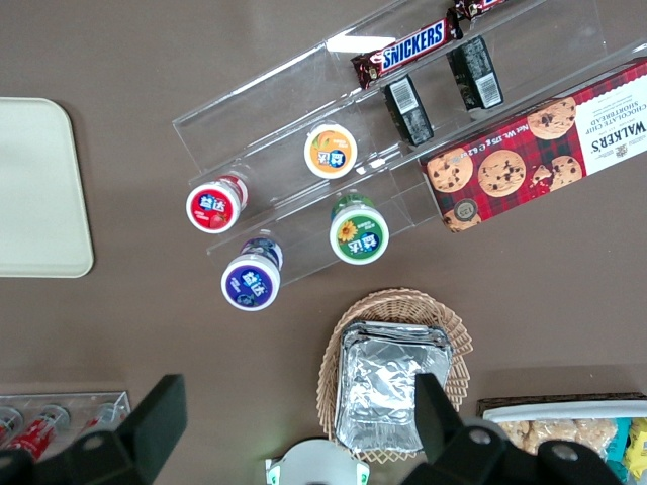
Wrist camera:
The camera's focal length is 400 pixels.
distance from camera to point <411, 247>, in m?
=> around 0.607 m
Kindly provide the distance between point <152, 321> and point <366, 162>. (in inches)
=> around 16.4 in
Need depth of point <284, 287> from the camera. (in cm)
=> around 62.0 cm
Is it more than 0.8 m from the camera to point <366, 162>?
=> no
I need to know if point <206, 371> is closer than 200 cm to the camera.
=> yes
